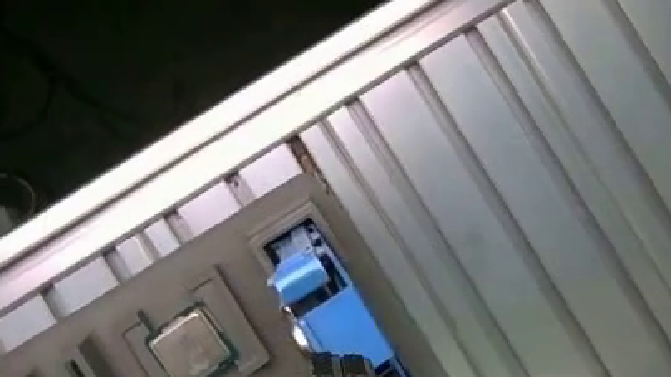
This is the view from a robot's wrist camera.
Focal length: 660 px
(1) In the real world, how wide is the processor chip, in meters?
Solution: 0.034
